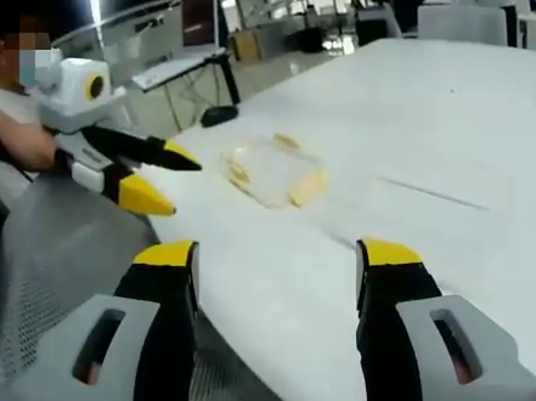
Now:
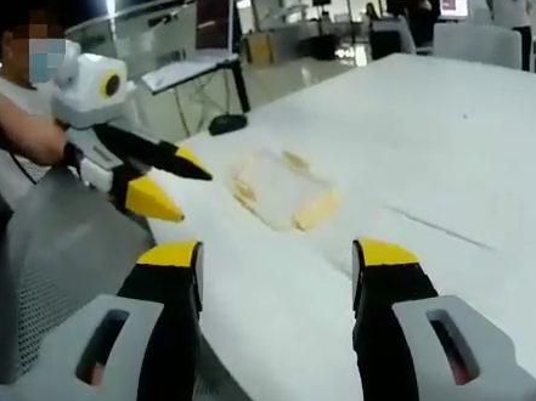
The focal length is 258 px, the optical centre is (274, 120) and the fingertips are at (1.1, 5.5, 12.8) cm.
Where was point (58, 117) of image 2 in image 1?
[46, 123]
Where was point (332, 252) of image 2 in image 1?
[329, 224]
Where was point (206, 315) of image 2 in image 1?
[205, 301]
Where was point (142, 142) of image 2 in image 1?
[131, 140]
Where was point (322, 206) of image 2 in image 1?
[316, 182]
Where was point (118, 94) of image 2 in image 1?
[103, 95]
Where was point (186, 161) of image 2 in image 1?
[176, 154]
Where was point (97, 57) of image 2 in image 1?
[80, 61]
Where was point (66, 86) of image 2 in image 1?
[50, 92]
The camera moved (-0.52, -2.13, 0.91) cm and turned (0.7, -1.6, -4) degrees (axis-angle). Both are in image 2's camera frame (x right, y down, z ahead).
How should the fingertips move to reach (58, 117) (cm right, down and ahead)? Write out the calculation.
Same point in image 1: (46, 123)
Lens distortion: too large to triangulate
Estimated depth ≈ 18.3 cm
Right of the camera ≈ -20.6 cm
Down from the camera ≈ -0.3 cm
Offset = (right, down, depth) - fingertips = (-20.6, -0.3, 18.3) - (1.1, 5.5, 12.8) = (-21.7, -5.8, 5.5) cm
Between the fingers? no
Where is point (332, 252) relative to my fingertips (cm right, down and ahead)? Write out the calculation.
Same point in image 1: (329, 224)
Lens distortion: too large to triangulate
Estimated depth ≈ 25.2 cm
Right of the camera ≈ 6.3 cm
Down from the camera ≈ 14.4 cm
Offset = (right, down, depth) - fingertips = (6.3, 14.4, 25.2) - (1.1, 5.5, 12.8) = (5.2, 8.9, 12.4) cm
Between the fingers? no
